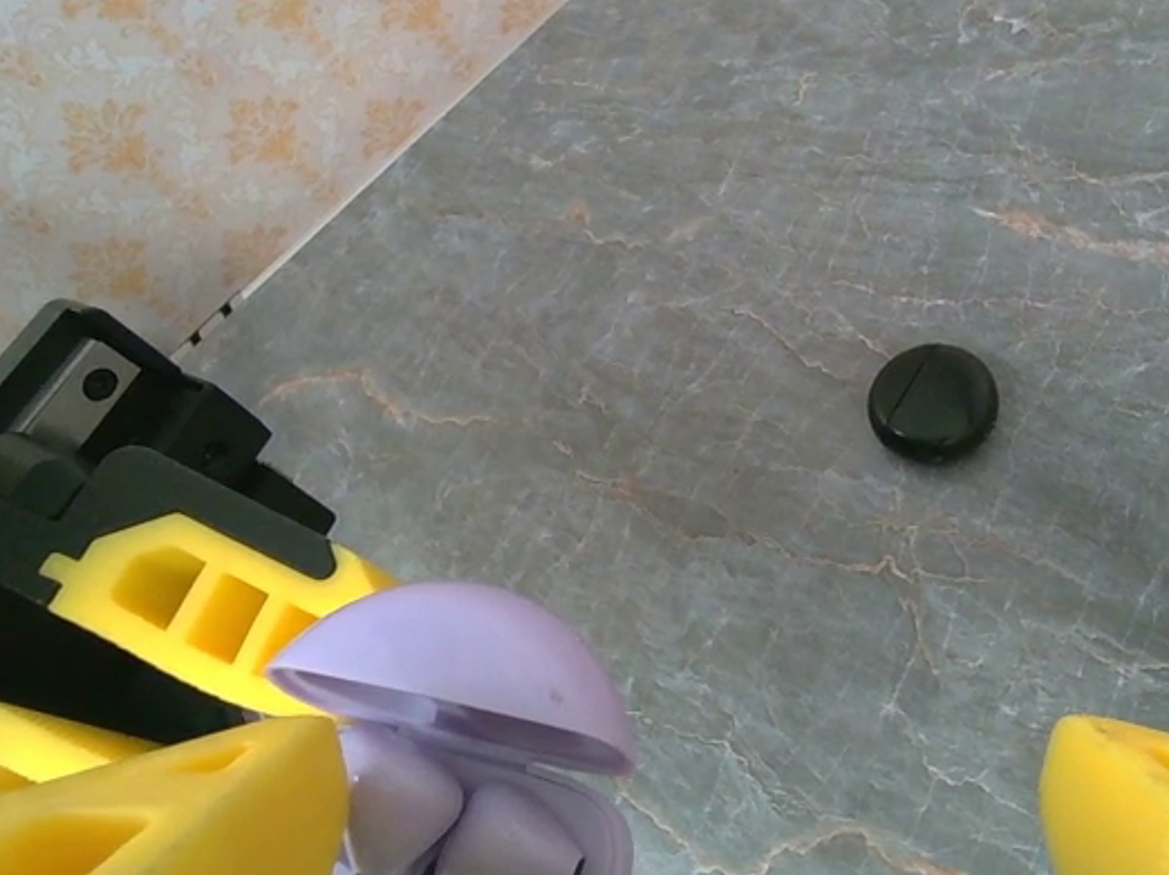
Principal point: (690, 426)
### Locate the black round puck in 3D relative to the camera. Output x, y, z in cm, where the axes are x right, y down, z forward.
(9.3, -1.0, 33.3)

